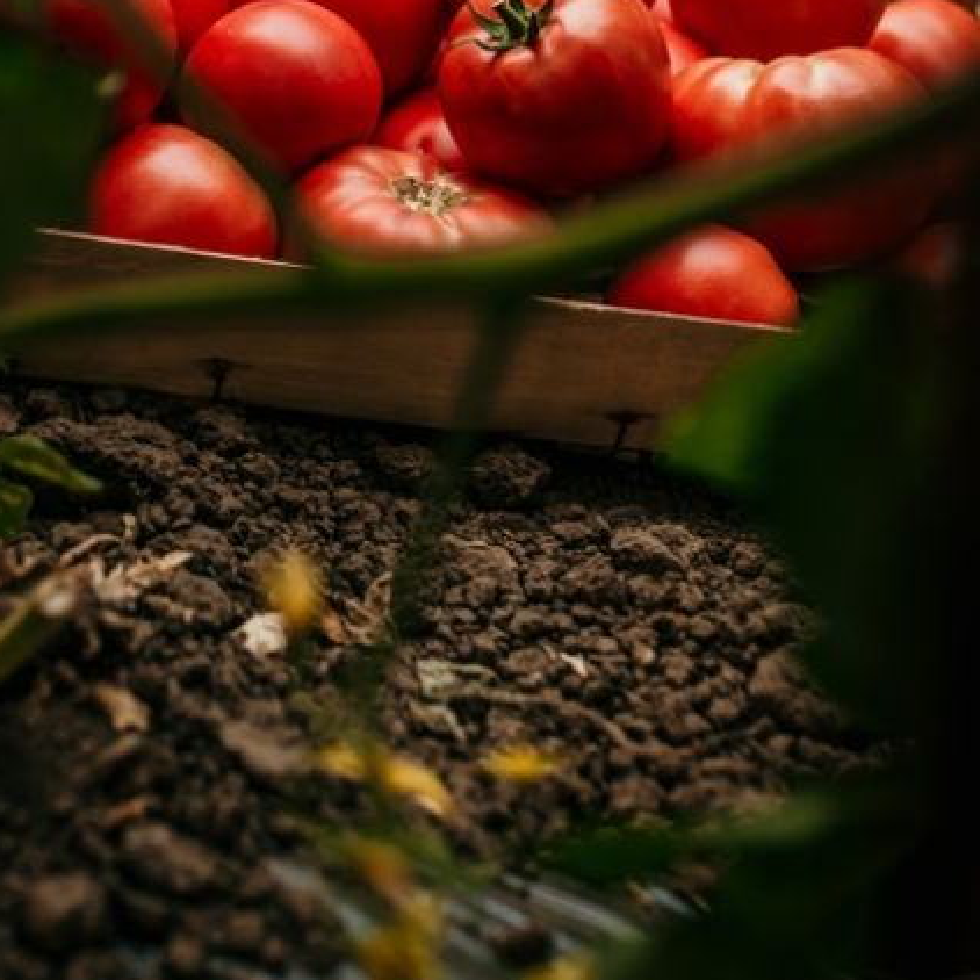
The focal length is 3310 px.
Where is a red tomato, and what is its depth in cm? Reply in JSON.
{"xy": [790, 110], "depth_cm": 107.5}
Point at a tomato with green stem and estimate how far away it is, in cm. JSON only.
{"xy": [405, 205], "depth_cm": 107.2}
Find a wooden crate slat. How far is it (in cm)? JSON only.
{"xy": [265, 349], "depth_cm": 104.8}
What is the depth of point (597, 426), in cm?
104.5
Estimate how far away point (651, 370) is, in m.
1.037
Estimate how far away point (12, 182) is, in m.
0.758
